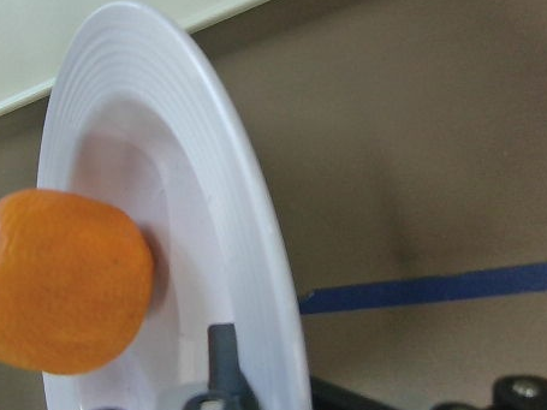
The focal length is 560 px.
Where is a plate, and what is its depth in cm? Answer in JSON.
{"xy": [144, 137], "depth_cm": 20.1}
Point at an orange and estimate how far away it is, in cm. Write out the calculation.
Pixel: (57, 293)
Edge pixels: (36, 369), (82, 197)
Apparent size = √((82 − 36)² + (369 − 197)²) = 178 px
Real size ≈ 6.7 cm
Distance from the camera = focal length × real size ÷ apparent size = 560 × 6.7 ÷ 178 = 21.1 cm
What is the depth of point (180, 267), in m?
0.207
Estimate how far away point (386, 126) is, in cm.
21.2
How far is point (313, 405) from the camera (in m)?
0.113
